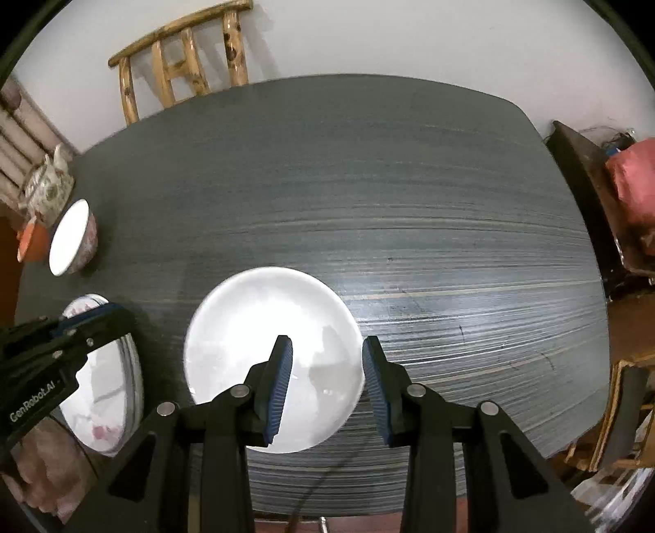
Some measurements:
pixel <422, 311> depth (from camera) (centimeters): 20
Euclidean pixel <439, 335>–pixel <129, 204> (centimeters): 40
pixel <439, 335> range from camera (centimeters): 19
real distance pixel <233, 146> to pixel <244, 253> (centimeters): 16
